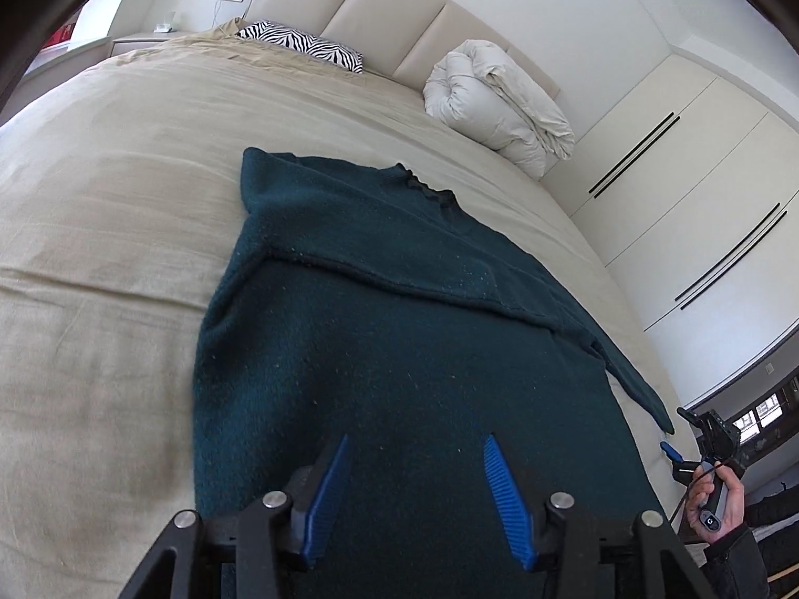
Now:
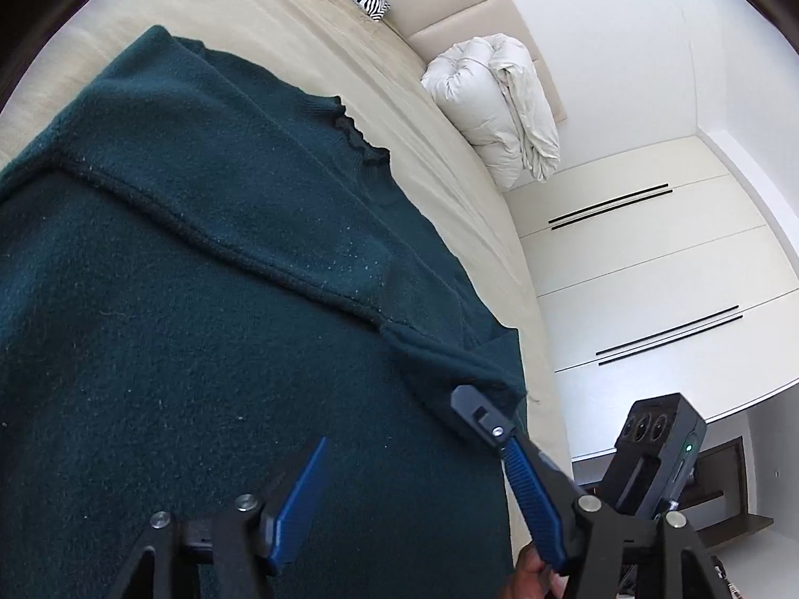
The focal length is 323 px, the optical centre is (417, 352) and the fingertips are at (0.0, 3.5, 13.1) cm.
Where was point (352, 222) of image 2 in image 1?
[458, 252]
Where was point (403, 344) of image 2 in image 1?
[524, 322]
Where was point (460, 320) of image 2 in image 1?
[552, 299]
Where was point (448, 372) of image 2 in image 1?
[558, 336]
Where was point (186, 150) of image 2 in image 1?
[345, 233]
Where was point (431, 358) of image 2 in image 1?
[544, 328]
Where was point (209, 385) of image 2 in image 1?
[430, 362]
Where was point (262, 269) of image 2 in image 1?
[428, 294]
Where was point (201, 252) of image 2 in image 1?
[391, 292]
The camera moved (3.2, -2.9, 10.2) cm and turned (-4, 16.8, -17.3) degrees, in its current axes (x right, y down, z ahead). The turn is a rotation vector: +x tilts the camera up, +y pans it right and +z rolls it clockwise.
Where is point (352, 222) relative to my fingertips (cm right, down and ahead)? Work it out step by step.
Match in image 1: (458, 252)
Lens distortion: too large to triangulate
Depth by eye ≈ 23.8 cm
Right of the camera ≈ -5.2 cm
Down from the camera ≈ -10.3 cm
Offset = (right, down, depth) − fingertips = (-5.2, -10.3, 23.8) − (0.0, 3.5, 13.1) = (-5.2, -13.8, 10.7) cm
Would closing now pinch that exact spot? no
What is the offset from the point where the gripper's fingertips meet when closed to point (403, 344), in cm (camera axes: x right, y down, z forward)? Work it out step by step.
Match in image 1: (524, 322)
Lens distortion: too large to triangulate
Depth by eye ≈ 23.2 cm
Right of the camera = (x − centre x) × depth / focal length = (403 − 417) × 23.2 / 323 = -1.0 cm
Down from the camera = (y − centre y) × depth / focal length = (344 − 352) × 23.2 / 323 = -0.6 cm
Offset = (right, down, depth) − fingertips = (-1.0, -0.6, 23.2) − (0.0, 3.5, 13.1) = (-1.0, -4.1, 10.1) cm
Would closing now pinch that exact spot? no
